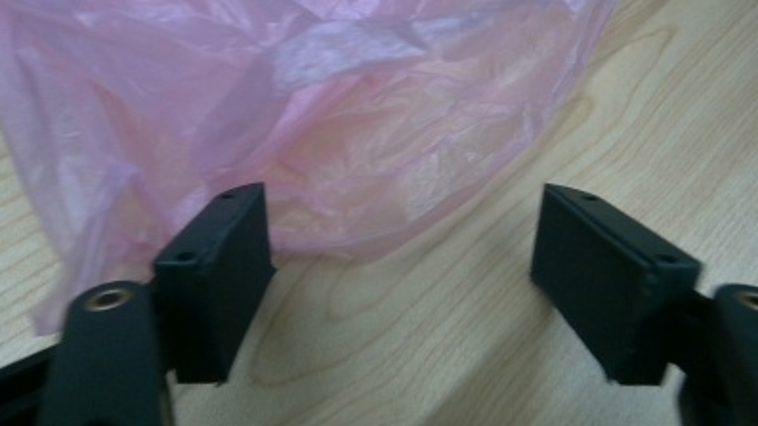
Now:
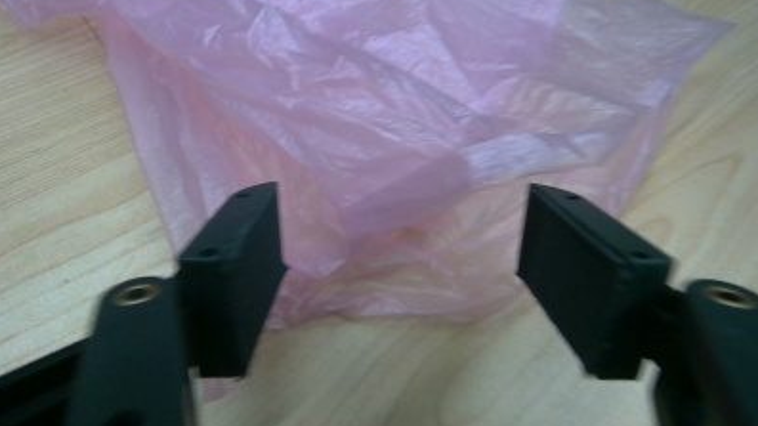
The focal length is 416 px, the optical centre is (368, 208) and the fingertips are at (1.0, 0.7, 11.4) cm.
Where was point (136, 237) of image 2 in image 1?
[4, 167]
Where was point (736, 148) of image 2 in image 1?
[671, 19]
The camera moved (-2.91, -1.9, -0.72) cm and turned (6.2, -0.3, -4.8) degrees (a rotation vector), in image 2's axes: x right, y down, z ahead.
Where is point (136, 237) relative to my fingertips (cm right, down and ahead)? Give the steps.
In image 1: (4, 167)
Lens distortion: small
Without the rotation = (4, 167) rotated by (-6.2, 0.3, 4.8) degrees = (14, 182)
Parallax in x = 14 - 136 = -122 px
Pixels from centre = 14 - 368 = -354 px
Depth = (focal length * move right - pixels from centre * move ahead) / parallax = (416 * (-2.91) - (-354) * (-0.72)) / (-122) = (-1210.56 - 254.88) / (-122) = -1465.44 / (-122) = 12.0 cm
Right of the camera = (x - centre x) * depth / focal length = (136 - 368) * 12.0 / 416 = -6.7 cm
Down from the camera = (y - centre y) * depth / focal length = (237 - 208) * 12.0 / 416 = 0.8 cm
From the fingertips = (right, down, depth) - fingertips = (-6.7, 0.8, 12.0) - (1.0, 0.7, 11.4) = (-7.7, 0.1, 0.6) cm
Would closing now pinch that exact spot? no
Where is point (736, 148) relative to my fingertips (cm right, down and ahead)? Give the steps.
In image 1: (671, 19)
Lens distortion: small
Without the rotation = (671, 19) rotated by (-6.2, 0.3, 4.8) degrees = (675, 95)
Parallax in x = 675 - 736 = -61 px
Pixels from centre = 675 - 368 = 307 px
Depth = (focal length * move right - pixels from centre * move ahead) / parallax = (416 * (-2.91) - 307 * (-0.72)) / (-61) = (-1210.56 - (-221.04)) / (-61) = -989.52 / (-61) = 16.2 cm
Right of the camera ≈ 14.5 cm
Down from the camera ≈ -2.4 cm
From the fingertips = (right, down, depth) - fingertips = (14.5, -2.4, 16.2) - (1.0, 0.7, 11.4) = (13.5, -3.1, 4.8) cm
Would closing now pinch that exact spot? no
